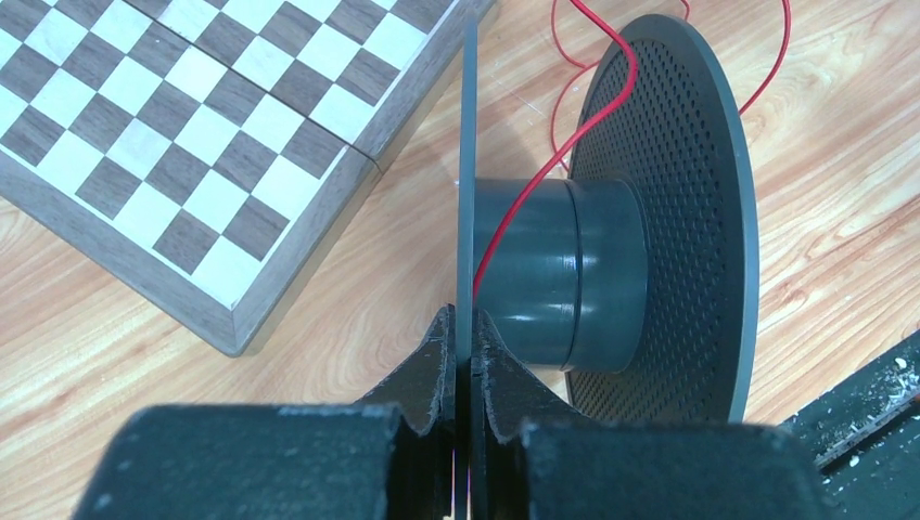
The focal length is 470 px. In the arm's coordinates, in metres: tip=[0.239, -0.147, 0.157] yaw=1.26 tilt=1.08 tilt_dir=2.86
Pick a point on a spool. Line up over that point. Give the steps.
Spool: pixel (553, 271)
Going straight down, the gripper lands at: (473, 337)
Error right in the image ≈ 0.033 m
Error up in the image ≈ 0.021 m
Image right, in the arm's axes = (cos(yaw), sin(yaw)) = (cos(1.26), sin(1.26)) = (0.306, 0.952)
Image up, in the arm's axes = (-sin(yaw), cos(yaw)) = (-0.952, 0.306)
Move = error right * image right + error up * image up = 0.033 * (0.306, 0.952) + 0.021 * (-0.952, 0.306) = (-0.010, 0.038) m
New position = tip + move = (0.239, -0.147) + (-0.010, 0.038) = (0.229, -0.109) m
Distance to move = sqrt((-0.010)^2 + 0.038^2) = 0.039 m
Lined up already (within 0.02 m)? 0.039 >= 0.02, so no
